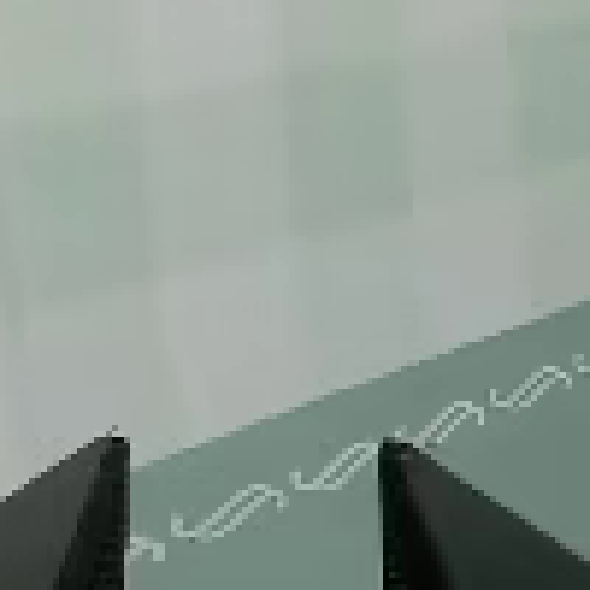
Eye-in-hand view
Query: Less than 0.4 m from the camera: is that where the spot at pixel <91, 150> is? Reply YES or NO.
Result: YES
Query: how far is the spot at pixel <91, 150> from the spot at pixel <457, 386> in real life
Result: 0.127 m or so.
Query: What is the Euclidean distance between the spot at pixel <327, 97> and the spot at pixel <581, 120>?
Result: Approximately 0.093 m.
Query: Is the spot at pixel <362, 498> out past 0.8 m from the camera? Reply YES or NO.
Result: NO
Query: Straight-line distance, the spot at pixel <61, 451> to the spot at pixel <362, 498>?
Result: About 0.089 m apart.
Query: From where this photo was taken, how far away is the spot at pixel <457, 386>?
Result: Maybe 0.370 m.
